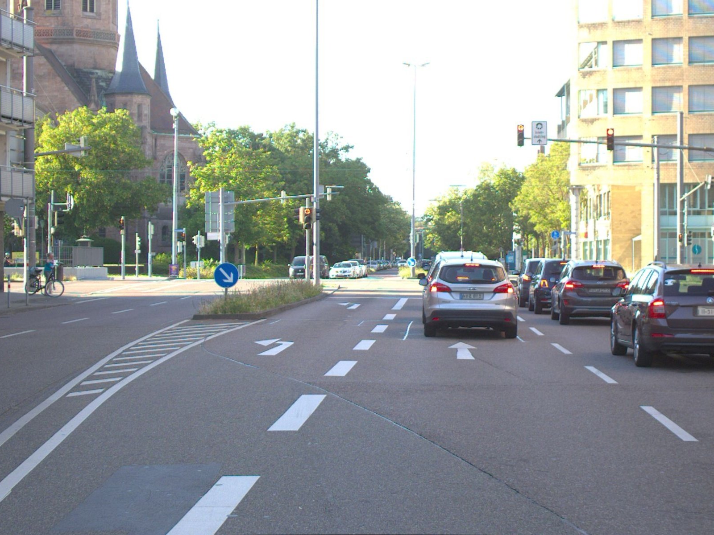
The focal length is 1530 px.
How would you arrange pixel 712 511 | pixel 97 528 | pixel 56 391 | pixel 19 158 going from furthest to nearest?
1. pixel 19 158
2. pixel 56 391
3. pixel 712 511
4. pixel 97 528

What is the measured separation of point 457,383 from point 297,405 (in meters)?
3.33

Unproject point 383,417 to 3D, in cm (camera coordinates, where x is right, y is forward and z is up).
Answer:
(24, 1369, -134)

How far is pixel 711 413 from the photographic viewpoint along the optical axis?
48.9 ft

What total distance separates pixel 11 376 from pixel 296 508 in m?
10.8

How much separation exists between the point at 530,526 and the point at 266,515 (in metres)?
1.49

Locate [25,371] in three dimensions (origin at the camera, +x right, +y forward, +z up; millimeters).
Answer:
(-4237, 19552, -1324)

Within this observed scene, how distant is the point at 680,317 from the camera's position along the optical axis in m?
20.4

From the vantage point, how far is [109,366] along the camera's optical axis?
20160 mm

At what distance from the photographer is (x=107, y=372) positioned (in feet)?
63.1

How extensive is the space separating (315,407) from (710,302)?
25.6 ft

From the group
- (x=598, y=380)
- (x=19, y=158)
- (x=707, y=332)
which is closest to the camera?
(x=598, y=380)

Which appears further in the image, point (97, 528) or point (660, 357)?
point (660, 357)

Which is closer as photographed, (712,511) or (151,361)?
(712,511)

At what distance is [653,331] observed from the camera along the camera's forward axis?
21370 millimetres

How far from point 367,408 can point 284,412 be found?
0.86 m

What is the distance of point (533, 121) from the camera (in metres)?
56.6

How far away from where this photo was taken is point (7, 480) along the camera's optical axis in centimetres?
1013

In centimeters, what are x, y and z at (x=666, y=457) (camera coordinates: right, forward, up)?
(230, 1141, -141)

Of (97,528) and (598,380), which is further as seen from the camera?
(598,380)

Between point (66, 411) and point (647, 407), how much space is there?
5715 mm

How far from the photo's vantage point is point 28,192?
5667 centimetres

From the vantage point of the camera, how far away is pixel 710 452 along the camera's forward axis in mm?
11770
